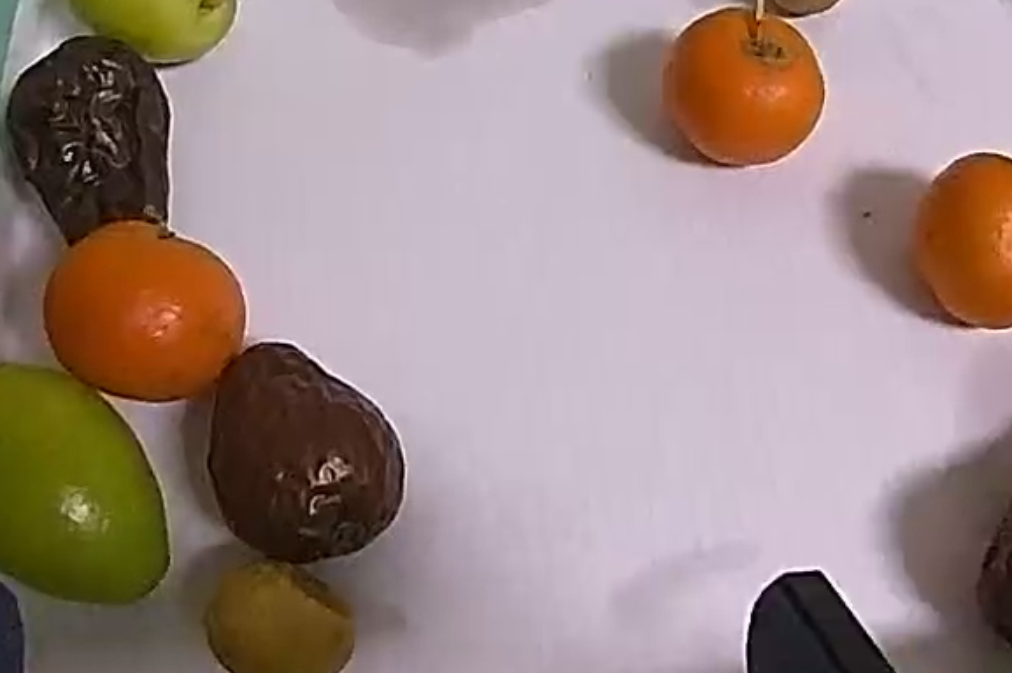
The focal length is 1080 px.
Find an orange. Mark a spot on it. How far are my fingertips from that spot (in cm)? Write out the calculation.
Where the fingertips would meet: pixel (386, 594), depth: about 12.9 cm
Orange: pixel (142, 316), depth: about 19.8 cm
Ahead = object depth - fingertip depth = 19.8 - 12.9 = 6.9 cm
Right of the fingertips: about -4.5 cm
Down from the fingertips: about -3.3 cm
Distance = sqrt(ahead^2 + right^2 + down^2) = sqrt(6.9^2 + (-4.5)^2 + (-3.3)^2) = 8.9 cm
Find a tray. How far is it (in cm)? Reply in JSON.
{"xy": [660, 379], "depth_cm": 21.4}
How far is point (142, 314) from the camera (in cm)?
19.8
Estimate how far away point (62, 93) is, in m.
0.229
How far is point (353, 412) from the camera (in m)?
0.189
